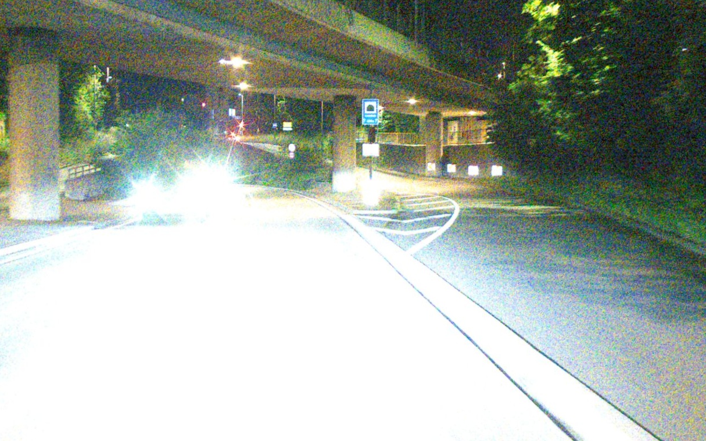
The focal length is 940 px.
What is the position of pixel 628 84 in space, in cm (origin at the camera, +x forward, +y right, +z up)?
(2604, 762, 359)

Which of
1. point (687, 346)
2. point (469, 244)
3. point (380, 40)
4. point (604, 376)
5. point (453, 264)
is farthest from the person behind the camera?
point (380, 40)

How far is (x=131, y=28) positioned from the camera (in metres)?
24.8

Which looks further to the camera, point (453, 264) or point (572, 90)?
point (572, 90)

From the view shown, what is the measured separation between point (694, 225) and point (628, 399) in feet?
41.7

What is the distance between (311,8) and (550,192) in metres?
15.6

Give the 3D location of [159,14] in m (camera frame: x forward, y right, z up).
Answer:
(24.41, -5.11, 5.18)

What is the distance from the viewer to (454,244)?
18294mm

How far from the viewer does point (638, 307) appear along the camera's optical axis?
1057cm

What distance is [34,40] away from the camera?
25.1 meters

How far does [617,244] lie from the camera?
61.0 ft

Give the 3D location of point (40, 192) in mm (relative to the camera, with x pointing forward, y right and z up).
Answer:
(25509, -8570, 740)

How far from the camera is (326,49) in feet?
123

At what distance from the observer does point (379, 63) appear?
144 feet

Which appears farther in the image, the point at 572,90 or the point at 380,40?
the point at 380,40

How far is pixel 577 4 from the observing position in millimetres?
29700

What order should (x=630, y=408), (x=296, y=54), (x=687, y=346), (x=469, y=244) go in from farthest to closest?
(x=296, y=54) > (x=469, y=244) > (x=687, y=346) > (x=630, y=408)

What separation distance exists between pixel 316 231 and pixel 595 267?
9.40 m

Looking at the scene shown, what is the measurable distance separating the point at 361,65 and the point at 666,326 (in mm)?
35167

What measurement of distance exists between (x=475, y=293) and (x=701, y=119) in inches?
272

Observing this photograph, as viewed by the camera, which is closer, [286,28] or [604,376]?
[604,376]

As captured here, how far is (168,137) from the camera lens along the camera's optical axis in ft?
147

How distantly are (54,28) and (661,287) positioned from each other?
18.4m
